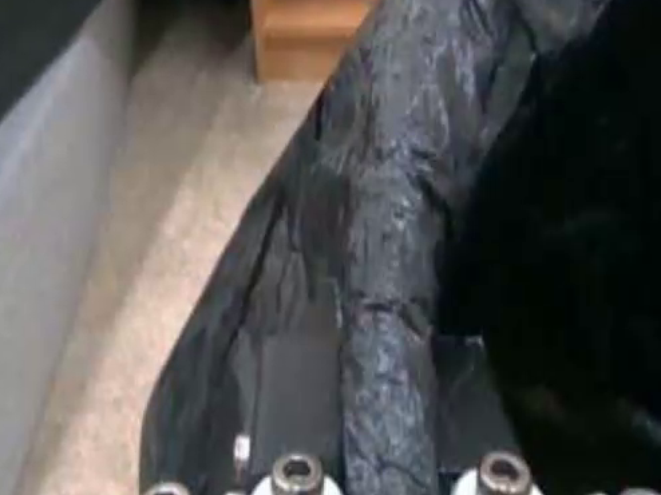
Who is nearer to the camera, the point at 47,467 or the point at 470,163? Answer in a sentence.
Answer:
The point at 47,467 and the point at 470,163 differ in depth, and the closer of them is the point at 470,163.
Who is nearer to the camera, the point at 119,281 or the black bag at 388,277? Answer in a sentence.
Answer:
The point at 119,281 and the black bag at 388,277 differ in depth, and the closer of them is the black bag at 388,277.
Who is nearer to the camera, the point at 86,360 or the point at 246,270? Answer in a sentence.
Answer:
The point at 86,360 and the point at 246,270 differ in depth, and the closer of them is the point at 246,270.
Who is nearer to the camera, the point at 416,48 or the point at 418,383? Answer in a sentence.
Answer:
The point at 416,48 and the point at 418,383 differ in depth, and the closer of them is the point at 418,383.
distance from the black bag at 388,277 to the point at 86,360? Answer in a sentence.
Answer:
A string stretched from the black bag at 388,277 to the point at 86,360 would measure 56.9 cm.
